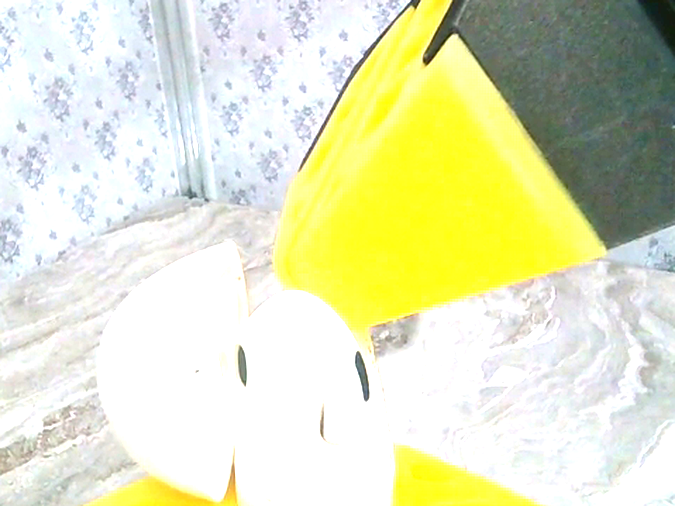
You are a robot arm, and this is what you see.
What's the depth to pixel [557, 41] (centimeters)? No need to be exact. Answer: 7 centimeters.
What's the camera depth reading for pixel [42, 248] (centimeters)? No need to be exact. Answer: 63 centimeters.
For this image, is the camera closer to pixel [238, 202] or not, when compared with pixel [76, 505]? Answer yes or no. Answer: No.
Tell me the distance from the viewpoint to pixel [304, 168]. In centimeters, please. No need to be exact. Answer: 11 centimeters.
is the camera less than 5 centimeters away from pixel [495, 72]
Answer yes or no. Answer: No.
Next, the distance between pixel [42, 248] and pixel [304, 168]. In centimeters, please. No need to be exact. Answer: 62 centimeters.
